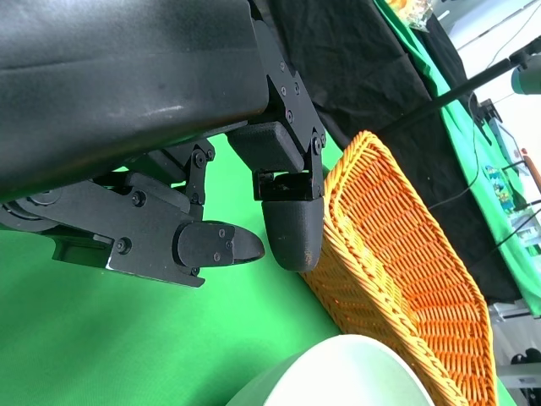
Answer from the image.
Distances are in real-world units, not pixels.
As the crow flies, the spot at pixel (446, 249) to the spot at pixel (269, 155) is 14.9 inches.
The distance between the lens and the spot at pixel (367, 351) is 8.7 inches.
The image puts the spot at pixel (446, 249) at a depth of 16.4 inches.
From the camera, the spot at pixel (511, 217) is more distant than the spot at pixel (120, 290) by 24.6 inches.
